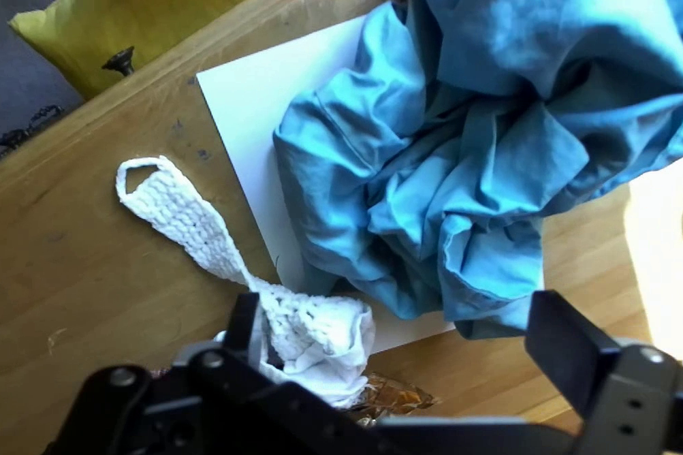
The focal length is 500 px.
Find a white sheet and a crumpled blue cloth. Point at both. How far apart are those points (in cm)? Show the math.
White sheet: at (252, 130), depth ≈ 34.7 cm
Crumpled blue cloth: at (478, 157), depth ≈ 29.8 cm
Offset across the image ≈ 14.2 cm
Depth offset = 34.7 − 29.8 = 4.9 cm
Straight-line distance = √(offset across the image² + depth offset²) = √(14.2² + 4.9²) = 15.0 cm
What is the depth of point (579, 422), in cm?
51.4
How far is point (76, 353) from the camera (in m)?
0.432
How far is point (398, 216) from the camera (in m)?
0.300
